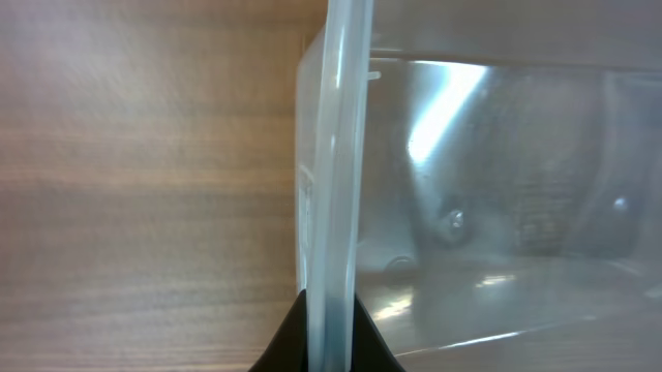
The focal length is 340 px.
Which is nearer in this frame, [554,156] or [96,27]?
[96,27]

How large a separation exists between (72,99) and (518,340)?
362 millimetres

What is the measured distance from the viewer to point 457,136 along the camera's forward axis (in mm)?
224

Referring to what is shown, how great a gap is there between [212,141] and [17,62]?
115 mm

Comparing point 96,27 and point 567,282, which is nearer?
point 96,27

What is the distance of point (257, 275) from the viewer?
23.4cm

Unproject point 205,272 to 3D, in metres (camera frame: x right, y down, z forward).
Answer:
(-0.086, 0.058, 0.230)

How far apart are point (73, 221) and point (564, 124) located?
1.093ft

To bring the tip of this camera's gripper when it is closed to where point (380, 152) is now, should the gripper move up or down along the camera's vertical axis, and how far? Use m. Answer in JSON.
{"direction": "up", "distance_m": 0.057}

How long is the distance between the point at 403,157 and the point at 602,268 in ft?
0.625

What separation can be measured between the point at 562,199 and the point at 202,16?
0.893ft

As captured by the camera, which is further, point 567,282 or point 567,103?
point 567,282

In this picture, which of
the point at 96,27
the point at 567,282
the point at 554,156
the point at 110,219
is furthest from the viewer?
the point at 567,282

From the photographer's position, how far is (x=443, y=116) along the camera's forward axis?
22.0cm

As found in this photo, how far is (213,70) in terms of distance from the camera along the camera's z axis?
0.660ft

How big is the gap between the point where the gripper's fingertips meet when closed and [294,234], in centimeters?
13.7

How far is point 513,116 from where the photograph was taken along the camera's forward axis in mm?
226

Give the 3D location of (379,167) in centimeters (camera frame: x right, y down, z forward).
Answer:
(3.2, -1.3, 22.3)

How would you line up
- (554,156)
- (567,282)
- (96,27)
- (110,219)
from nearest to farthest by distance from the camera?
(96,27)
(110,219)
(554,156)
(567,282)

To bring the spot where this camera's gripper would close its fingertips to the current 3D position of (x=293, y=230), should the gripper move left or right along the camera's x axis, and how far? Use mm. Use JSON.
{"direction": "left", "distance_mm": 25}

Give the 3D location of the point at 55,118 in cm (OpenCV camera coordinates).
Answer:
(-16.5, -4.1, 19.8)

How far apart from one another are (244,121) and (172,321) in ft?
0.495

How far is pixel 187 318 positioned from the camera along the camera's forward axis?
0.236 metres

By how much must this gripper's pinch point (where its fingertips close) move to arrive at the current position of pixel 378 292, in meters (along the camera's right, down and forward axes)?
(0.035, 0.044, 0.150)

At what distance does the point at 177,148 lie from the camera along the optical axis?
0.209 meters

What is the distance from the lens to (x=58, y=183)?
20.7 centimetres

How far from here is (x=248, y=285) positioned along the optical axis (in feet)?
0.772
